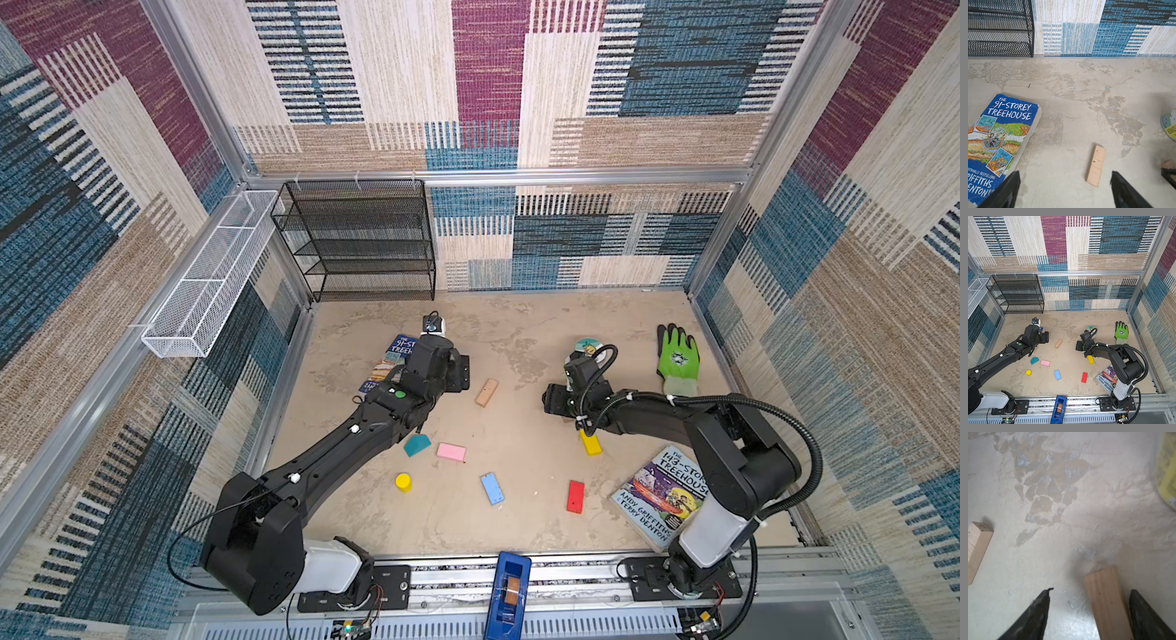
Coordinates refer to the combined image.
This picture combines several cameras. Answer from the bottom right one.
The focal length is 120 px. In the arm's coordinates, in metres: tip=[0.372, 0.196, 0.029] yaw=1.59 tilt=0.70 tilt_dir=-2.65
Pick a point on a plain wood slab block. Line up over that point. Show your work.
Plain wood slab block: pixel (1107, 603)
Spot straight below the gripper: (1088, 599)
Error right in the image ~ 0.015 m
Error up in the image ~ 0.000 m
Image right, in the arm's axes = (cos(yaw), sin(yaw)) = (cos(1.59), sin(1.59)) = (-0.019, 1.000)
Image up, in the arm's axes = (-sin(yaw), cos(yaw)) = (-1.000, -0.019)
Move = error right * image right + error up * image up = 0.015 * (-0.019, 1.000) + 0.000 * (-1.000, -0.019) = (0.000, 0.015) m
Target = tip + move = (0.372, 0.196) + (0.000, 0.015) = (0.372, 0.211) m
Length of the move = sqrt(0.000**2 + 0.015**2) = 0.015 m
Already lined up (within 0.02 m)? 0.015 < 0.02, so yes
